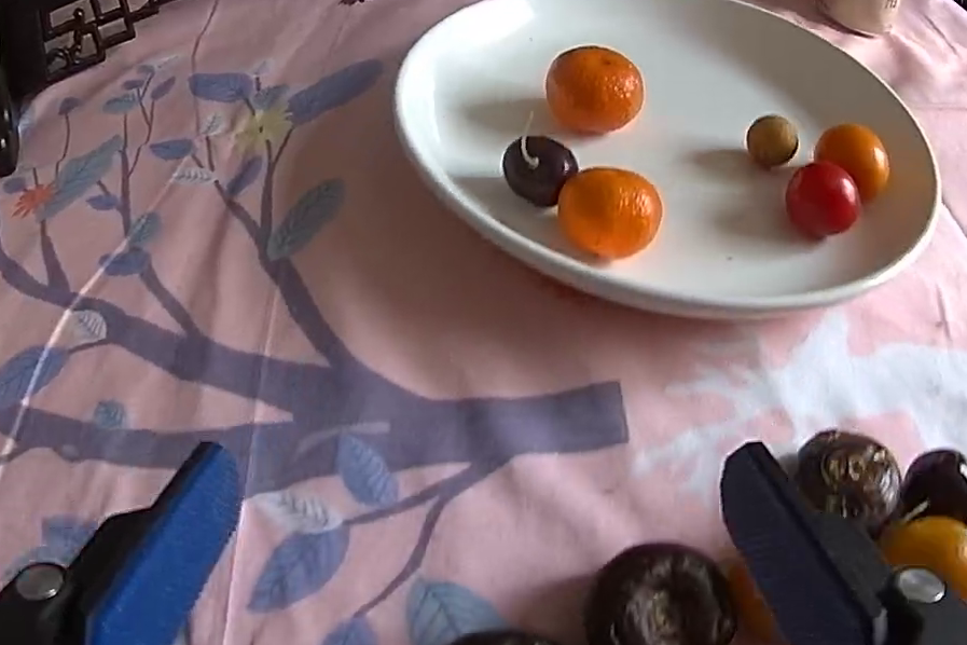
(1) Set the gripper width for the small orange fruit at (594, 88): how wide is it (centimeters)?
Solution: roughly 4.5cm
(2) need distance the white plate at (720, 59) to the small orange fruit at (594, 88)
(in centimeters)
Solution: roughly 12.1cm
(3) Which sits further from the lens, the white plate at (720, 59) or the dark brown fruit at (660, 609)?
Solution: the white plate
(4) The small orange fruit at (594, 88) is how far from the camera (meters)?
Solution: roughly 0.285m
